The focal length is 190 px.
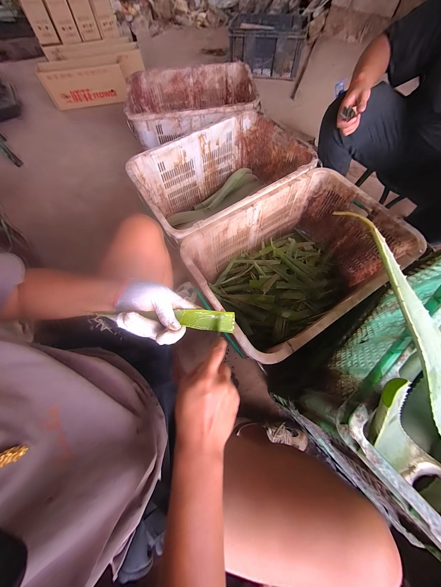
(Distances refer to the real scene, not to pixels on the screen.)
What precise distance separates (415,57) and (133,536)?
143.3cm

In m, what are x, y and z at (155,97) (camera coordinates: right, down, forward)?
(-0.407, -1.237, 1.228)

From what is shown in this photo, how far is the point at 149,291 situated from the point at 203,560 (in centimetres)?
29.4

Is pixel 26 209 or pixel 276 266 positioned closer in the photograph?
pixel 276 266

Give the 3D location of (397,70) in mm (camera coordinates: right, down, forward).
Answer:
(616, -773, 676)

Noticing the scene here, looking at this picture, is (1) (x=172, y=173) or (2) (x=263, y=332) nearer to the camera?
(2) (x=263, y=332)

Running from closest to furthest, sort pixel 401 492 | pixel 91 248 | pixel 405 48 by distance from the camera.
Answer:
pixel 401 492 → pixel 405 48 → pixel 91 248

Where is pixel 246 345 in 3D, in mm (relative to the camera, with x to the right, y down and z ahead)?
(68, 136, 512)

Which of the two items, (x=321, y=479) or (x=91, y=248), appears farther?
(x=91, y=248)

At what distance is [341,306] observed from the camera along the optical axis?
21.65 inches

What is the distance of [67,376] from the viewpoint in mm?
267

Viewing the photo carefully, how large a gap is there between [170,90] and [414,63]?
1.21 meters

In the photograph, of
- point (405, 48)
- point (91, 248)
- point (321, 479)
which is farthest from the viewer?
point (91, 248)

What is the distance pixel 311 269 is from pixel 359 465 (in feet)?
1.97

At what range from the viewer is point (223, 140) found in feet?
3.17

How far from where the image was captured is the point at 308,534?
0.27 meters

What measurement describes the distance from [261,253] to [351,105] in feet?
1.69

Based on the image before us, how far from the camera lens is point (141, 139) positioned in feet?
3.49

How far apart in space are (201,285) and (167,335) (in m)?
0.31

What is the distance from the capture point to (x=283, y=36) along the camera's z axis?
163.0 cm

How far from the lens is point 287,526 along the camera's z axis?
28.0cm

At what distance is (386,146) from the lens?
75.4 centimetres

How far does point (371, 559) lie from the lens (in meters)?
0.24
